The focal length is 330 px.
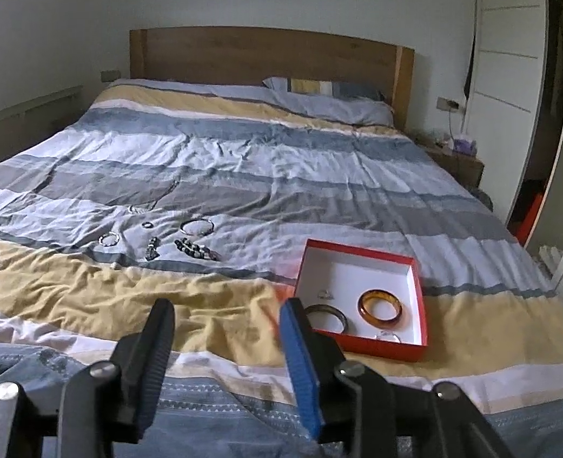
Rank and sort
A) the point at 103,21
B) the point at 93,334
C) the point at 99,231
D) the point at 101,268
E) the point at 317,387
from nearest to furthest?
the point at 317,387, the point at 93,334, the point at 101,268, the point at 99,231, the point at 103,21

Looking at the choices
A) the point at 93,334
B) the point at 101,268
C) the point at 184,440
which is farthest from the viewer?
the point at 101,268

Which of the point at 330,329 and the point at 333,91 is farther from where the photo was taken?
the point at 333,91

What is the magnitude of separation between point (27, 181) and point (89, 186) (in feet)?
0.73

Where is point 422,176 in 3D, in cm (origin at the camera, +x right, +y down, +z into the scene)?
(50.6, -18.0, 109.6)

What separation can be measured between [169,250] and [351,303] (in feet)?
1.09

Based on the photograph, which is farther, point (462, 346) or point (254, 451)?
point (462, 346)

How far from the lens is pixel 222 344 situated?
0.41 metres

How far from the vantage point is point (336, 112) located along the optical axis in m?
1.73

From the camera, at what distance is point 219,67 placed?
1.89m

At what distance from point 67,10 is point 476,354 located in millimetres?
2632

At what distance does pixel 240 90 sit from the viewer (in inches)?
67.83

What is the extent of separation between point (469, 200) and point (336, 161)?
476mm

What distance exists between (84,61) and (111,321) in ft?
7.63

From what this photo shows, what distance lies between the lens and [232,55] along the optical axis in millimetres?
1857

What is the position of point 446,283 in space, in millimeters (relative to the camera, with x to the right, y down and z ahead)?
(318, 102, 572)

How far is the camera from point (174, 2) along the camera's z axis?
1.72 metres

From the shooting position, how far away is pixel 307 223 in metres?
0.72

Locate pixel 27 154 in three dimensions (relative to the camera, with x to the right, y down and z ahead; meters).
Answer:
(-0.887, -0.264, 0.901)

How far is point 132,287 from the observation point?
1.565ft

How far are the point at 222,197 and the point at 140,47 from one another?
1.70 m

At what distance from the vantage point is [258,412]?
0.33 meters

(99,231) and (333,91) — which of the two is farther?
(333,91)
